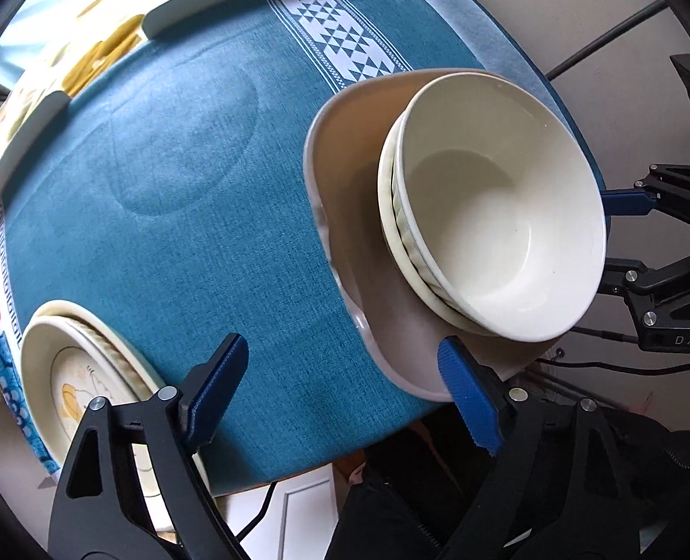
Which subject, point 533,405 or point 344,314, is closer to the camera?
point 533,405

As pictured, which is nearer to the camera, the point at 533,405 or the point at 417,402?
the point at 533,405

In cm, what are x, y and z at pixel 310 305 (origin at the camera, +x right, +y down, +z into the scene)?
(-2.1, 1.5, 16.4)

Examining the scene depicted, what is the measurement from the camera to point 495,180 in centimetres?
14.2

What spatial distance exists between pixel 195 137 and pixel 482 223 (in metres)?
0.193

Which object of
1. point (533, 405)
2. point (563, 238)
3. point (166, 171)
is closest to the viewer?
point (533, 405)

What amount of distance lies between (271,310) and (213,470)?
139mm

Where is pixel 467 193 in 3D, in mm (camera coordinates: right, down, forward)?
(71, -50, 143)

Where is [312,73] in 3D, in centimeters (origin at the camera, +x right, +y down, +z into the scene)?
(-2.3, -14.6, 15.3)

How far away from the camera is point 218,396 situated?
8.0 cm

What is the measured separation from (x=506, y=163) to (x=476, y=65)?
0.390 ft

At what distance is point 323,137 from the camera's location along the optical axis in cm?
10.1

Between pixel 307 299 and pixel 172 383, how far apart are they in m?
0.112

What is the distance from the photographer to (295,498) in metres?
0.766

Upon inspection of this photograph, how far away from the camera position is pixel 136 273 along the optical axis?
0.149 metres

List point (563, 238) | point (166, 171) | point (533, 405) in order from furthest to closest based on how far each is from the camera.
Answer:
point (166, 171), point (563, 238), point (533, 405)

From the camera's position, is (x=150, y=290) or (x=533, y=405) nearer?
(x=533, y=405)

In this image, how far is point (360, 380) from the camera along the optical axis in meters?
0.167

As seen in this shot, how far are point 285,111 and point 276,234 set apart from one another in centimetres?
8.4

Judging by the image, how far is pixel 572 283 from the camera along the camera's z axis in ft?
0.344

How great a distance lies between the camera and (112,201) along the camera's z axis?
0.143 meters

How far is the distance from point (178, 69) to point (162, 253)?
15.1 cm

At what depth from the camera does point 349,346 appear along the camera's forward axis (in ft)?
0.546
